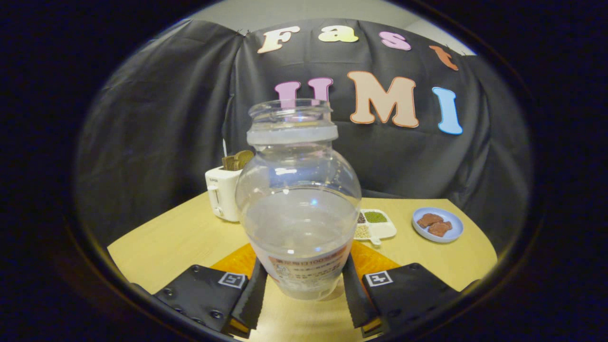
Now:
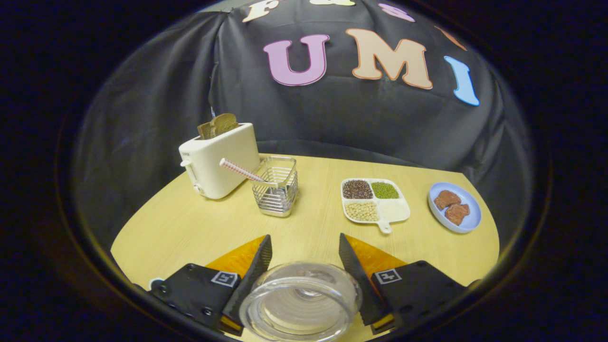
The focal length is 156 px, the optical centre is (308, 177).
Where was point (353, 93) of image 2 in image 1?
[350, 136]
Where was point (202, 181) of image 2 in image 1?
[224, 205]
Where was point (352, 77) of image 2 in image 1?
[350, 122]
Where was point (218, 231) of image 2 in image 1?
[237, 246]
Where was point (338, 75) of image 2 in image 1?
[338, 120]
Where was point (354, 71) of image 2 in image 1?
[352, 116]
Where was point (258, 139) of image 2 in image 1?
hidden
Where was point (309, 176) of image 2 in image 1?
hidden
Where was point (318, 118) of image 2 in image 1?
hidden
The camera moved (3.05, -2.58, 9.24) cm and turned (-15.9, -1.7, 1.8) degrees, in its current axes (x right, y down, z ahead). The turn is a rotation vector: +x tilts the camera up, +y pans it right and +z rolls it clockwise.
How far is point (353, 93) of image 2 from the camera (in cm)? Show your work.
Match in image 1: (350, 136)
Lens distortion: too large to triangulate
Depth ≈ 49.7 cm
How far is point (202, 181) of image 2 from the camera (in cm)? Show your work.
Match in image 1: (224, 205)
Lens distortion: too large to triangulate
Depth ≈ 30.4 cm
